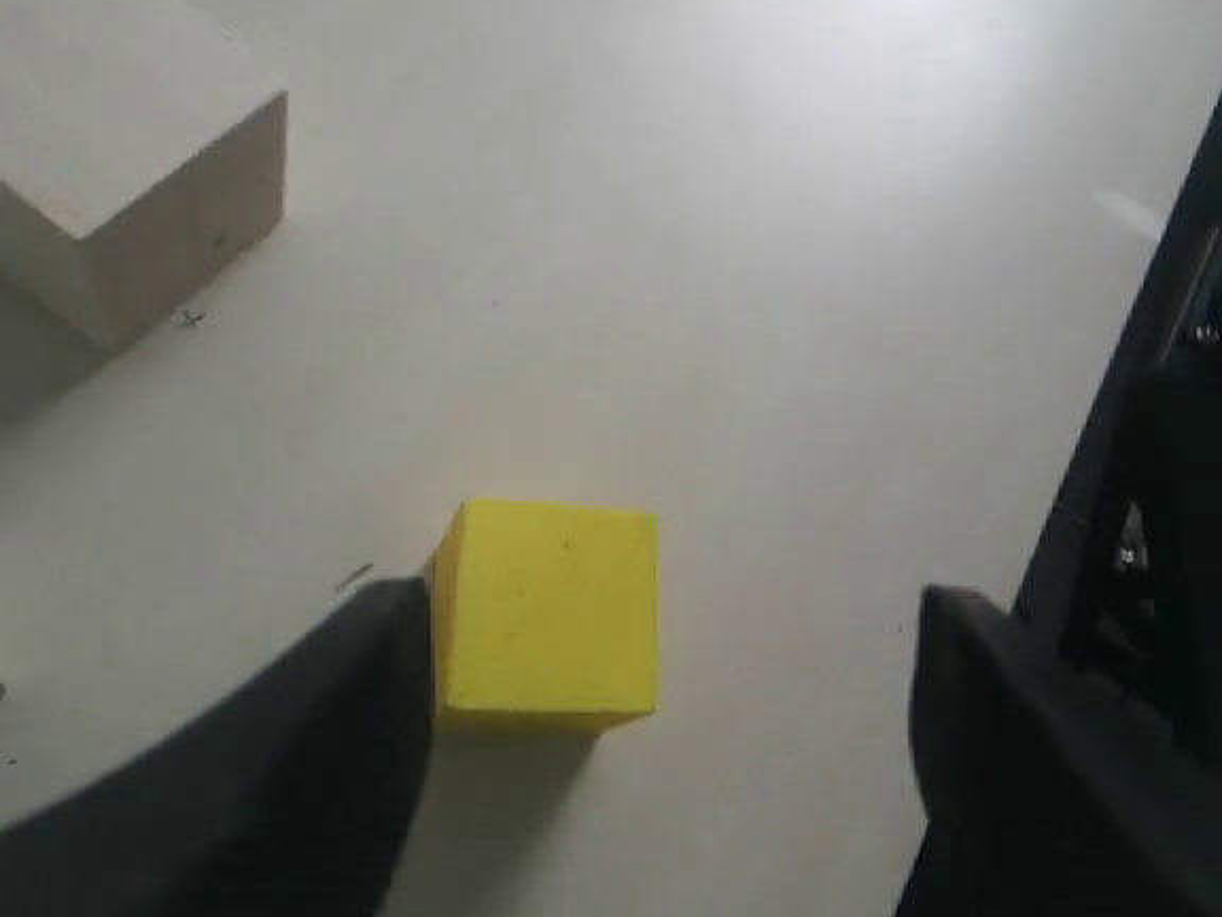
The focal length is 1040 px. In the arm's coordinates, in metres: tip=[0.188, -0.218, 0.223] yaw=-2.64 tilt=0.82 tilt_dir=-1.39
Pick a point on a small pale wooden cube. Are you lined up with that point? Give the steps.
Small pale wooden cube: at (143, 122)
Where the gripper would land if lowered vertically: (429, 769)
Offset right in the picture ≈ -0.107 m
Offset up in the picture ≈ 0.169 m
Picture right, in the arm's axes = (cos(yaw), sin(yaw)) = (cos(-2.64), sin(-2.64)) = (-0.877, -0.481)
Picture up, in the arm's axes = (-sin(yaw), cos(yaw)) = (0.481, -0.877)
Move = offset right * picture right + offset up * picture up = -0.107 * (-0.877, -0.481) + 0.169 * (0.481, -0.877) = (0.175, -0.097) m
Target = tip + move = (0.188, -0.218) + (0.175, -0.097) = (0.363, -0.315) m
Length of the move = sqrt(0.175^2 + (-0.097)^2) = 0.200 m
Lined up (within 0.02 m)? 0.200 >= 0.02, so no
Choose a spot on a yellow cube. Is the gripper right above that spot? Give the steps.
Yellow cube: at (544, 586)
Where the gripper would land if lowered vertically: (429, 769)
Offset right in the picture ≈ 0.020 m
Offset up in the picture ≈ 0.046 m
Picture right, in the arm's axes = (cos(yaw), sin(yaw)) = (cos(-2.64), sin(-2.64)) = (-0.877, -0.481)
Picture up, in the arm's axes = (-sin(yaw), cos(yaw)) = (0.481, -0.877)
Move = offset right * picture right + offset up * picture up = 0.020 * (-0.877, -0.481) + 0.046 * (0.481, -0.877) = (0.005, -0.050) m
Target = tip + move = (0.188, -0.218) + (0.005, -0.050) = (0.193, -0.268) m
Length of the move = sqrt(0.005^2 + (-0.050)^2) = 0.050 m
Lined up (within 0.02 m)? 0.050 >= 0.02, so no
